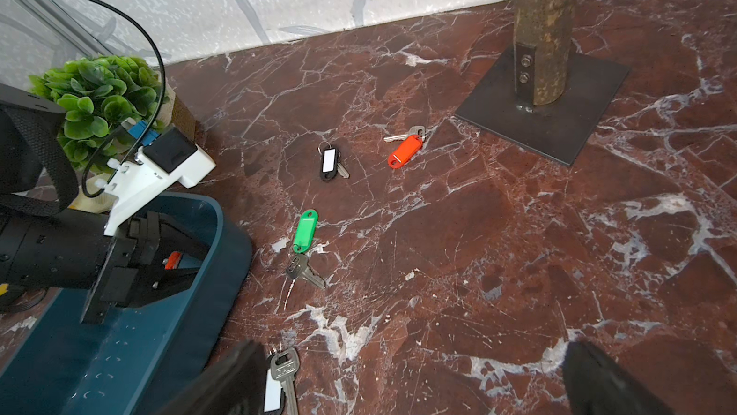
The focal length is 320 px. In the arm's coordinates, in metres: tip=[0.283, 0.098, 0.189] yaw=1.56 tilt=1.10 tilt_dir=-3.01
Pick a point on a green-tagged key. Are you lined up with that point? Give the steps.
Green-tagged key: at (303, 239)
Going straight down, the gripper lands at: (481, 389)
Error right in the picture ≈ -0.178 m
Error up in the picture ≈ 0.129 m
Picture right, in the arm's axes = (cos(yaw), sin(yaw)) = (cos(1.56), sin(1.56)) = (0.011, 1.000)
Picture up, in the arm's axes = (-sin(yaw), cos(yaw)) = (-1.000, 0.011)
Move = error right × picture right + error up × picture up = -0.178 × (0.011, 1.000) + 0.129 × (-1.000, 0.011) = (-0.131, -0.177) m
Goal = tip + move = (0.283, 0.098) + (-0.131, -0.177) = (0.152, -0.079) m
Length of the move = √((-0.131)² + (-0.177)²) = 0.220 m
Lined up (within 0.02 m)? 0.220 ≥ 0.02, so no
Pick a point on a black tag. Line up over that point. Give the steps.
Black tag: at (331, 153)
Going straight down, the gripper lands at: (481, 389)
Error right in the picture ≈ -0.160 m
Error up in the picture ≈ 0.234 m
Picture right, in the arm's axes = (cos(yaw), sin(yaw)) = (cos(1.56), sin(1.56)) = (0.011, 1.000)
Picture up, in the arm's axes = (-sin(yaw), cos(yaw)) = (-1.000, 0.011)
Move = error right × picture right + error up × picture up = -0.160 × (0.011, 1.000) + 0.234 × (-1.000, 0.011) = (-0.236, -0.157) m
Goal = tip + move = (0.283, 0.098) + (-0.236, -0.157) = (0.047, -0.059) m
Length of the move = √((-0.236)² + (-0.157)²) = 0.283 m
Lined up to begin with (within 0.02 m)? 0.283 ≥ 0.02, so no
